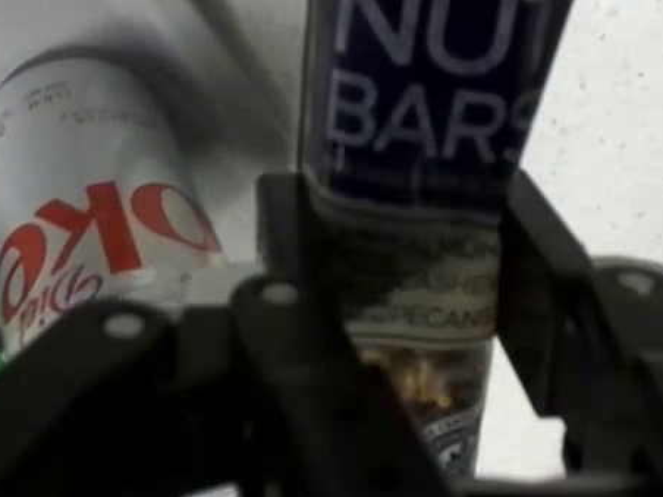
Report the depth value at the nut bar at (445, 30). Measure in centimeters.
Approximately 13 cm.
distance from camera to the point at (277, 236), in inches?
Approximately 6 in.
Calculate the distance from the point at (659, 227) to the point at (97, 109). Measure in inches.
Approximately 10 in.
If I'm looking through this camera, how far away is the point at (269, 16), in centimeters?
Approximately 31 cm.
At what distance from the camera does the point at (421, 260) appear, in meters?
Approximately 0.15 m.
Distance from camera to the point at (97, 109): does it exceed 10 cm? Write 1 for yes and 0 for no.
1
